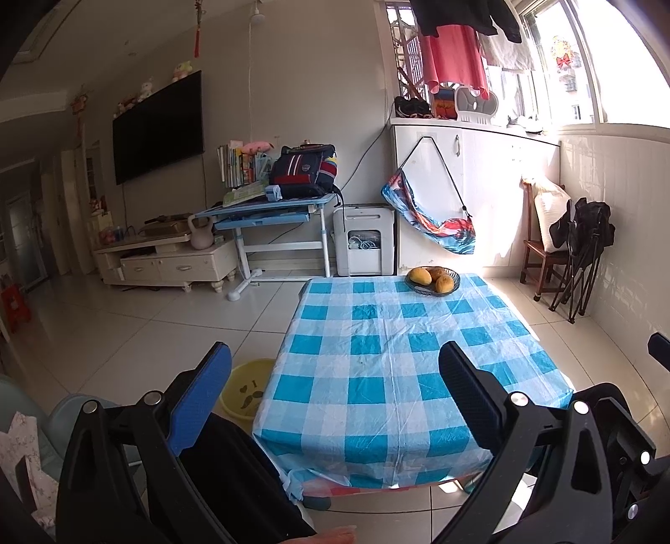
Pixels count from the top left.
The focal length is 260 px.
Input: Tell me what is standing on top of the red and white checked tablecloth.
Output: The checked tablecloth is actually blue and white, and a dark dish holding a few yellowish-brown round items is on it.
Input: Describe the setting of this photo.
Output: It is a bright living area in a home, with a tiled floor, a wall-mounted TV and laundry hanging by the window.
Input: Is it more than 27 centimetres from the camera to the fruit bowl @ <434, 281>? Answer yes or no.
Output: yes
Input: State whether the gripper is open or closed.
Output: The gripper is open, with its two black jaws spread wide apart.
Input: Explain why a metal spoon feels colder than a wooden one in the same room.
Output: Metal conducts heat away from your hand faster than wood does, so it feels colder even at the same temperature.
